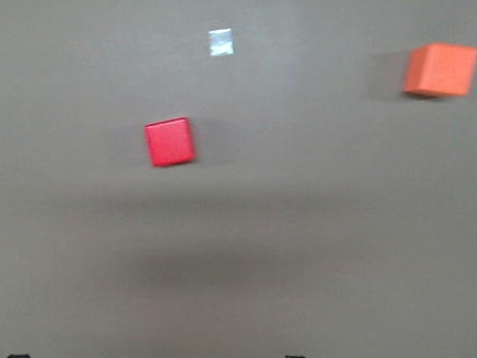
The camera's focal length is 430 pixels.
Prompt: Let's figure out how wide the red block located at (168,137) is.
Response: 2.0 in

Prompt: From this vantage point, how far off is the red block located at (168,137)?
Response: 19.2 in

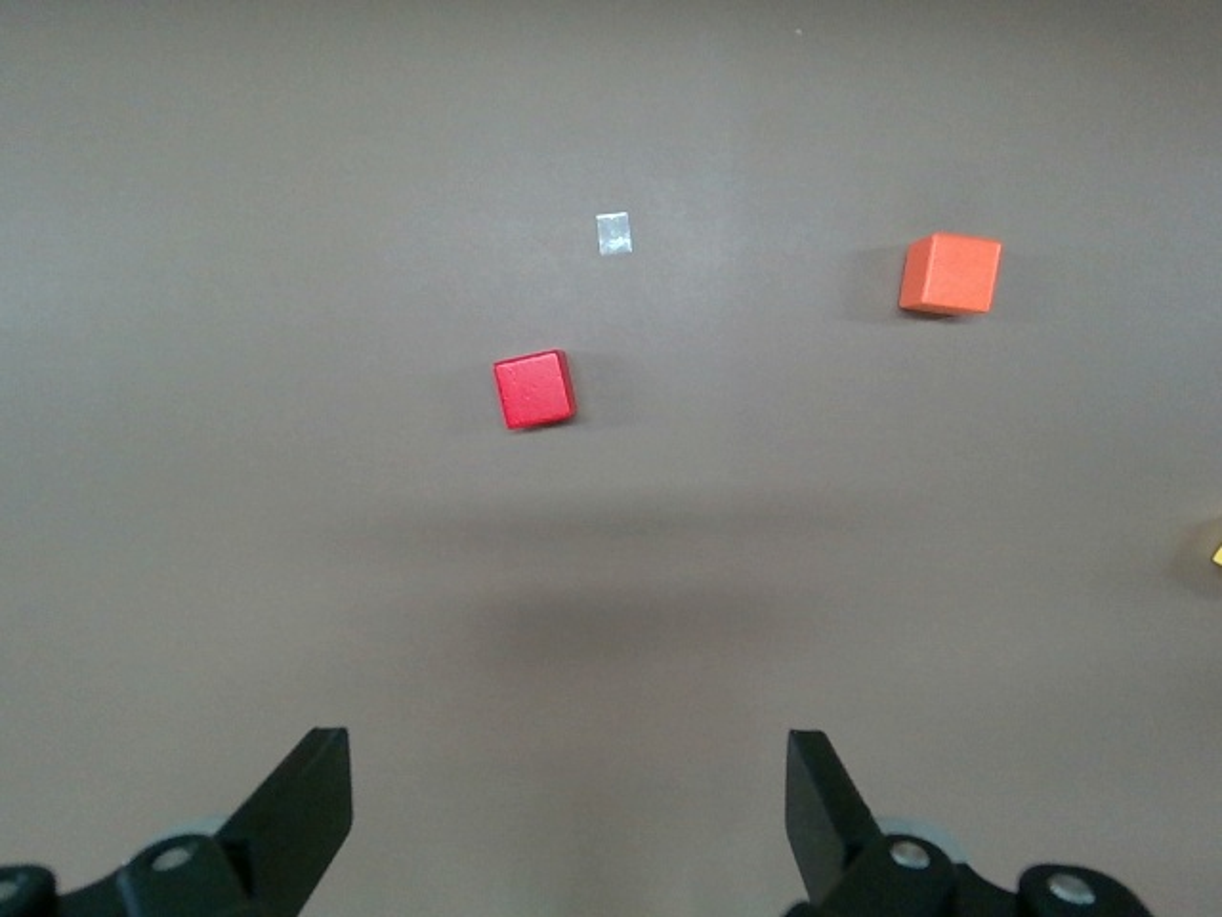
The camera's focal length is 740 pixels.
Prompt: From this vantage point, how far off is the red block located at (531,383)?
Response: 20.8 in

